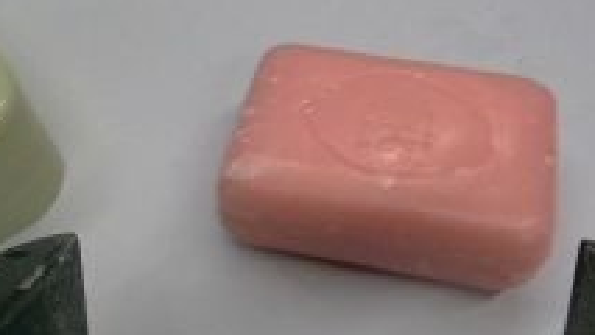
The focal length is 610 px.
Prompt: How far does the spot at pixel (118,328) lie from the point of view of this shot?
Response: 5.6 inches.

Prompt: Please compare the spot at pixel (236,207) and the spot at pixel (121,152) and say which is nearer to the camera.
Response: The spot at pixel (236,207).

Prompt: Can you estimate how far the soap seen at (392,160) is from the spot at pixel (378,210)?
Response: 0.5 inches.

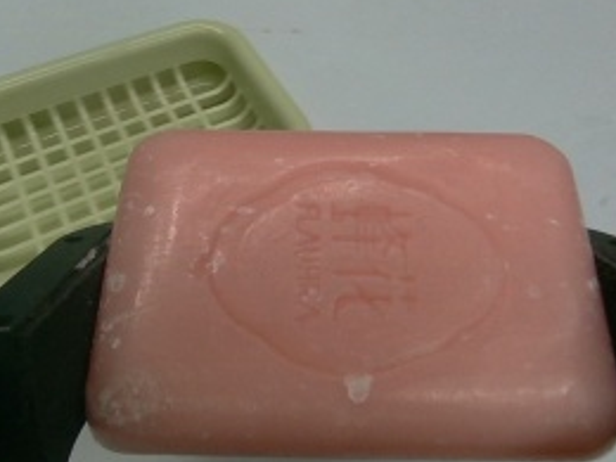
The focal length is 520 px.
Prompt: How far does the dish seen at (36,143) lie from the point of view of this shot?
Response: 7.1 inches.

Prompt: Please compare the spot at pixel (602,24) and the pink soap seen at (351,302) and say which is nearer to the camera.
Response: The pink soap seen at (351,302).

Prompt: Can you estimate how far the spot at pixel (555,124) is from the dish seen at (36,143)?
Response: 8.3 inches.

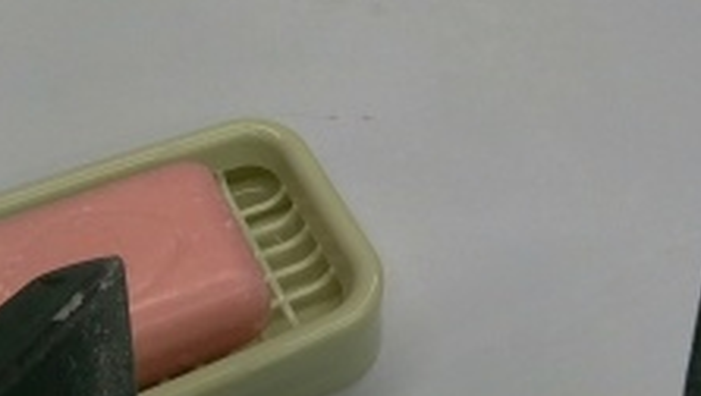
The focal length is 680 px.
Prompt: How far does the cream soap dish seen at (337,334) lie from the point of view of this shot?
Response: 7.0 inches.

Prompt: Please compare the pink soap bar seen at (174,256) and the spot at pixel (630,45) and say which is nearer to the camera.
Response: The pink soap bar seen at (174,256).

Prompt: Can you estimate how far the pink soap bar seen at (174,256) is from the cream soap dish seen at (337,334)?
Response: 1.8 inches.

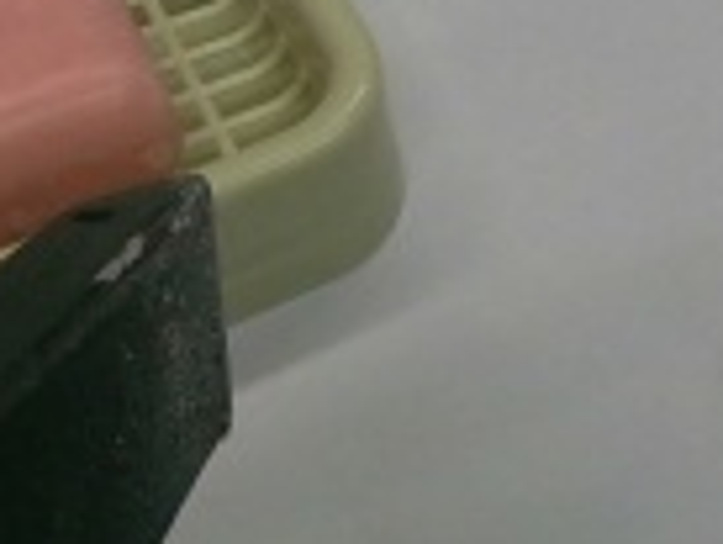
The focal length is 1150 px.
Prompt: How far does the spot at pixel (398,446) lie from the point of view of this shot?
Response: 7.3 inches.

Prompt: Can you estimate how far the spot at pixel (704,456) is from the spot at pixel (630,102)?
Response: 2.8 inches.

